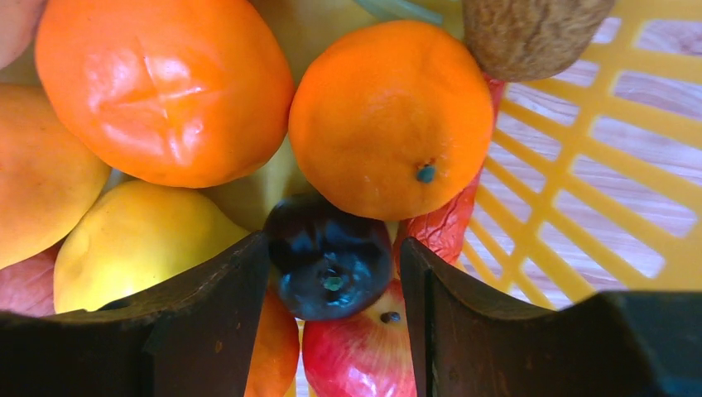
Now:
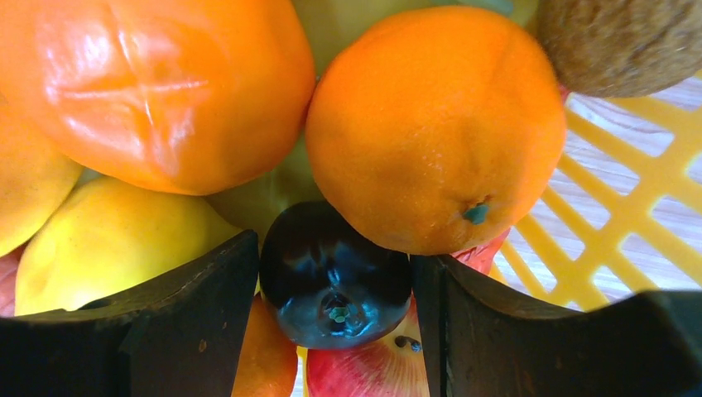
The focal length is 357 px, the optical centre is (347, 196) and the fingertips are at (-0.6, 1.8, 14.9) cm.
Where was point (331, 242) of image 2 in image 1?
[323, 221]
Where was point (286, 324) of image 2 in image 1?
[287, 297]
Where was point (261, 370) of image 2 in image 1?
[265, 347]
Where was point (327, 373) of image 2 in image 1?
[318, 342]
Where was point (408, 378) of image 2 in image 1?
[389, 345]
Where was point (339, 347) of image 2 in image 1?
[333, 317]
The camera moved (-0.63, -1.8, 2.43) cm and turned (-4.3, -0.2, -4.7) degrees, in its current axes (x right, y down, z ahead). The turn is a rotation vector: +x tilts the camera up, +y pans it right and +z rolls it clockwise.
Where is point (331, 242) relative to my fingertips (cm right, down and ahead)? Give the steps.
In image 1: (323, 221)
Lens distortion: small
Corrected for the turn = (323, 221) rotated by (4.3, 0.2, 4.7) degrees = (323, 192)
Shift in y = 192 - 242 = -50 px
Pixels from centre = 192 - 196 = -4 px
Depth = (focal length * move down - pixels from centre * move ahead) / shift = (357 * (-1.8) - (-4) * 2.43) / (-50) = (-642.6 - (-9.72)) / (-50) = -632.88 / (-50) = 12.7 cm
Right of the camera = (x - centre x) * depth / focal length = (331 - 347) * 12.7 / 357 = -0.6 cm
Down from the camera = (y - centre y) * depth / focal length = (242 - 196) * 12.7 / 357 = 1.6 cm
From the fingertips = (right, down, depth) - fingertips = (-0.6, 1.6, 12.7) - (-0.6, 1.8, 14.9) = (0.0, -0.2, -2.2) cm
Between the fingers? no
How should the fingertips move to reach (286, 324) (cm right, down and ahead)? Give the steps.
In image 1: (287, 297)
Lens distortion: small
Corrected for the turn = (287, 297) rotated by (4.3, 0.2, 4.7) degrees = (282, 264)
Shift in y = 264 - 324 = -60 px
Pixels from centre = 264 - 196 = 68 px
Depth = (focal length * move down - pixels from centre * move ahead) / shift = (357 * (-1.8) - 68 * 2.43) / (-60) = (-642.6 - 165.24) / (-60) = -807.84 / (-60) = 13.5 cm
Right of the camera = (x - centre x) * depth / focal length = (286 - 347) * 13.5 / 357 = -2.3 cm
Down from the camera = (y - centre y) * depth / focal length = (324 - 196) * 13.5 / 357 = 4.8 cm
From the fingertips = (right, down, depth) - fingertips = (-2.3, 4.8, 13.5) - (-0.6, 1.8, 14.9) = (-1.7, 3.0, -1.4) cm
Between the fingers? maybe
